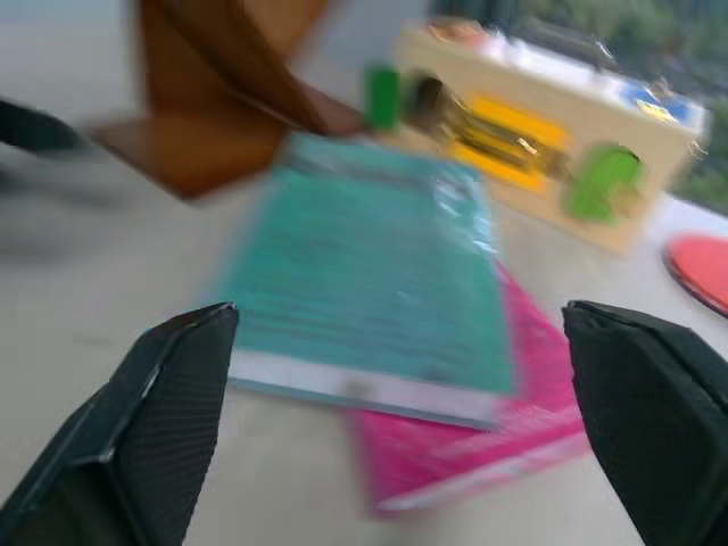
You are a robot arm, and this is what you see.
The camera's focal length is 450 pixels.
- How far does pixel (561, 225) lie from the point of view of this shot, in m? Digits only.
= 0.408
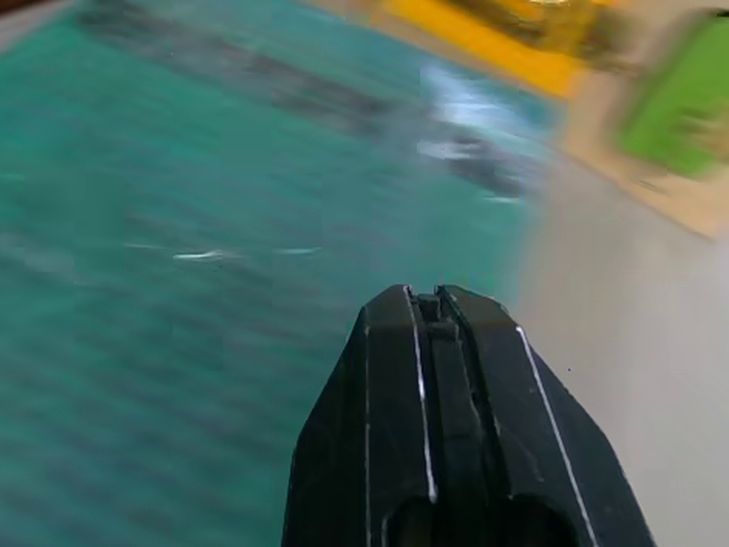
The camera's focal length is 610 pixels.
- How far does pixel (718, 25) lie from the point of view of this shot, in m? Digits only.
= 0.191
